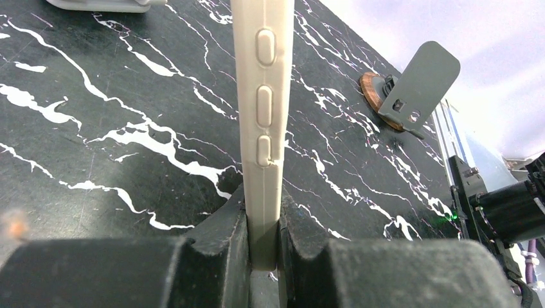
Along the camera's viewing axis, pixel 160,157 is 15.1 cm out.
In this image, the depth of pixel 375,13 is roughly 45.5 cm.
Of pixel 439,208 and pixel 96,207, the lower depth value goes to pixel 96,207.
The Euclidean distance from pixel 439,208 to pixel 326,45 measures 23.9 cm.
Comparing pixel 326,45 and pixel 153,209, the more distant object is pixel 326,45.
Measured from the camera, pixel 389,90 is 36.1 cm away.
